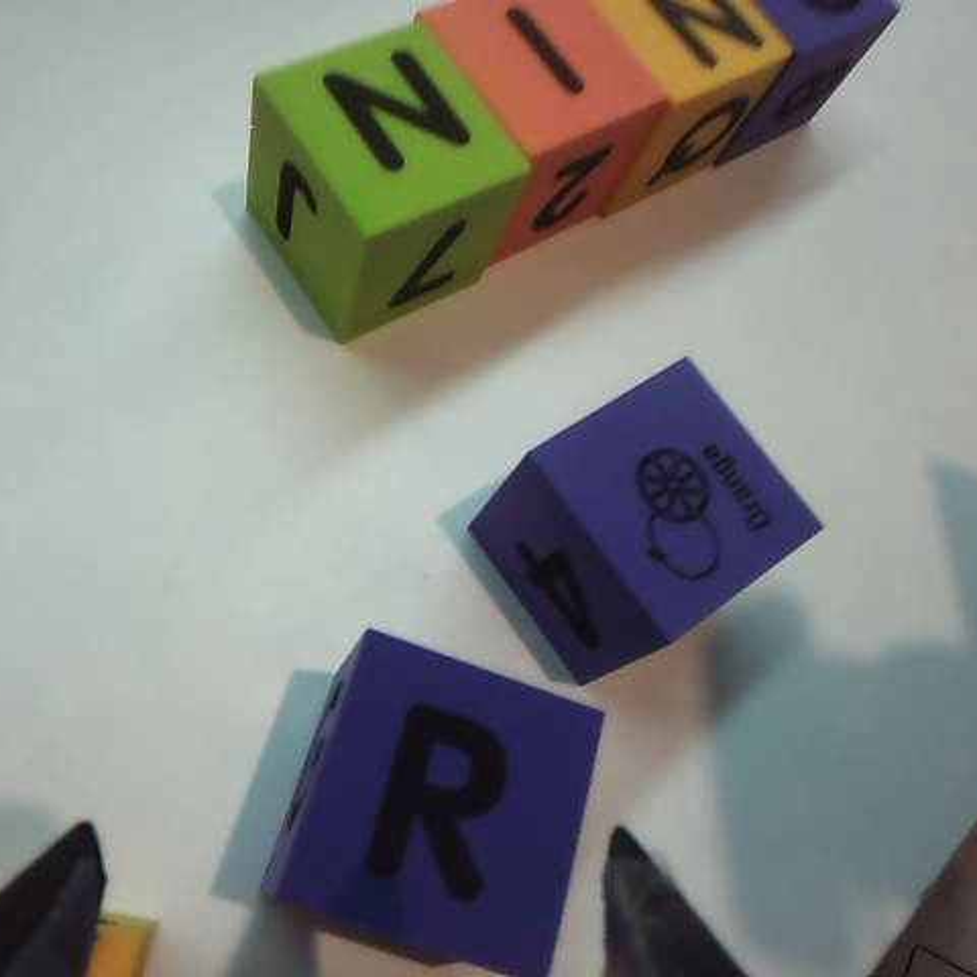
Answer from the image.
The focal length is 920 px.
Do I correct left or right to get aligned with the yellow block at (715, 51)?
right
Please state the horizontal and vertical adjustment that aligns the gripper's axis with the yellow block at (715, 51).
right 8.3 cm / up 6.1 cm
